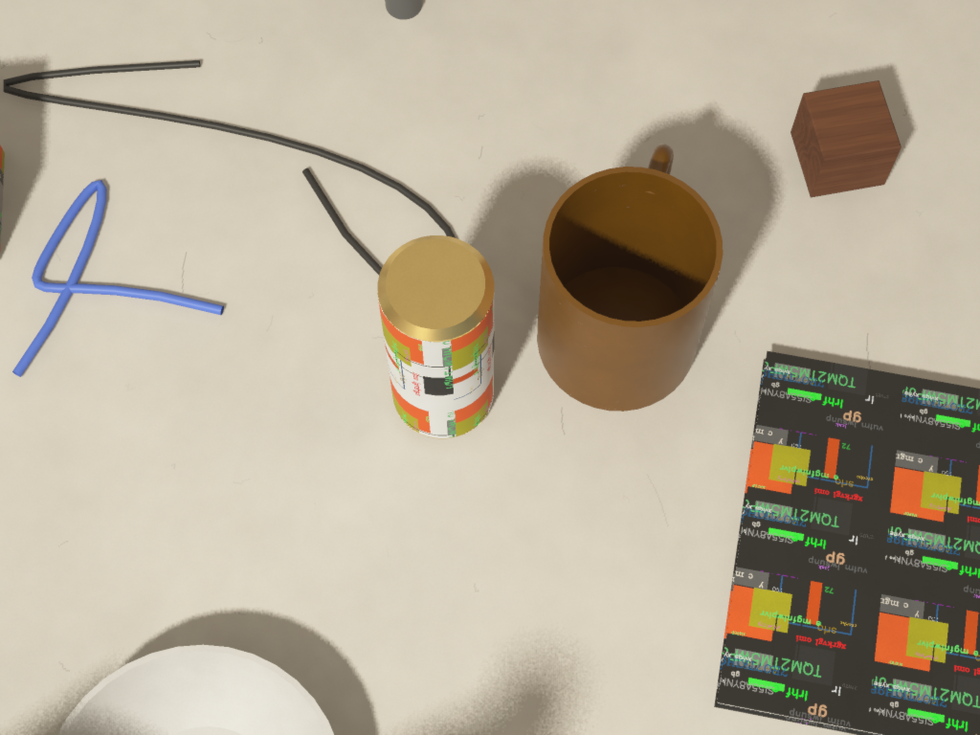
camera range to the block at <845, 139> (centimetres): 87.2
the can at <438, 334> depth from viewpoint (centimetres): 73.0
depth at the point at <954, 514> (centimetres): 82.3
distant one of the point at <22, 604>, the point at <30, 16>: point at <30, 16>
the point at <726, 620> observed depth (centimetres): 81.3
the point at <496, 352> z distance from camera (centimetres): 87.0
